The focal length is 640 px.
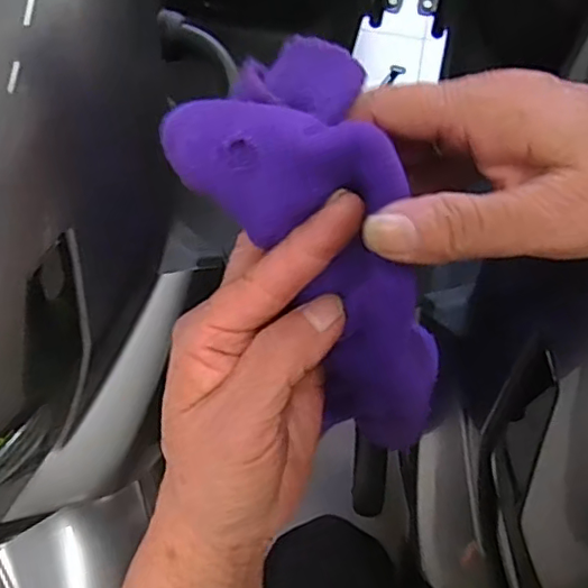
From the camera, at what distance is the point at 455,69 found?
3.310 feet

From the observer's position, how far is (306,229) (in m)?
0.209

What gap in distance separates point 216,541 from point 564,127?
187mm

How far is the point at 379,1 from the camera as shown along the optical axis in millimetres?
1106

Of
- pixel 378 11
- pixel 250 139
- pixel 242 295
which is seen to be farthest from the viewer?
pixel 378 11

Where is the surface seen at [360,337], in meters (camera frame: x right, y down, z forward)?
(0.024, 0.015, 0.227)

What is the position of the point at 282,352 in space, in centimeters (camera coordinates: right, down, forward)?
(-0.4, 2.0, 21.6)

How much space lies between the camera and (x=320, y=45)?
0.217 metres

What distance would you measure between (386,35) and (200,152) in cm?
133.6

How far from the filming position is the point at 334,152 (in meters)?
0.197

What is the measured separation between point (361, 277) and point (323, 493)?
50.5 centimetres

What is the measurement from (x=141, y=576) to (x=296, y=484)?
6.8 cm

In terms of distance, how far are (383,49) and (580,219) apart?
4.409 feet

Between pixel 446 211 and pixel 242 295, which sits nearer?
pixel 446 211

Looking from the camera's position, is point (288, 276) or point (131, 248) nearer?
point (288, 276)

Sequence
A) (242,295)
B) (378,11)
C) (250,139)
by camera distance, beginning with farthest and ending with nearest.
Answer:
(378,11), (242,295), (250,139)

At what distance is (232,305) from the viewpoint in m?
0.221

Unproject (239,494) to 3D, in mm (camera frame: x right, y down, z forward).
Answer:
(-19, 68, 221)

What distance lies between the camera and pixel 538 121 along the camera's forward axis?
197 millimetres

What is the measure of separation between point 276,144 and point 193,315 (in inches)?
2.85

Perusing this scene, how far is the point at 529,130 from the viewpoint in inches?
7.77

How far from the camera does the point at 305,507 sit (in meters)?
0.668
